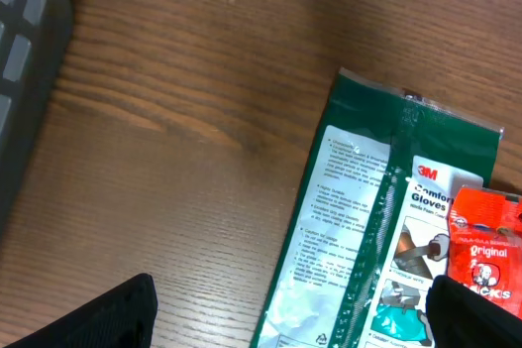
the green pack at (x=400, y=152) side relative to gripper (left/right): Right
range to the green pack: 24.4 centimetres
tool tip to the red snack packet: 21.4 centimetres
